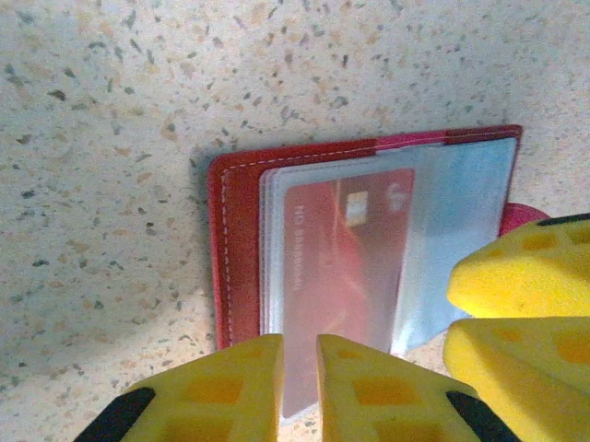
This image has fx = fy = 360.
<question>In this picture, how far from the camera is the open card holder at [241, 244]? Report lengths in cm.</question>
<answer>9.9 cm</answer>
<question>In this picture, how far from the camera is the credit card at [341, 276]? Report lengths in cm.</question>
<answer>12.0 cm</answer>
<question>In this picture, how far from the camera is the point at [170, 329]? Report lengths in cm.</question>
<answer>10.3 cm</answer>
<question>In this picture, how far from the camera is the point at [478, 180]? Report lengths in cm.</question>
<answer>15.5 cm</answer>
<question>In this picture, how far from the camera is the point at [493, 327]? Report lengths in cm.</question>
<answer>8.7 cm</answer>
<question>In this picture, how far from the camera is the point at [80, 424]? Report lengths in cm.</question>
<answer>9.6 cm</answer>
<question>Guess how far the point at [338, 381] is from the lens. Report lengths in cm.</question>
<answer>6.5 cm</answer>
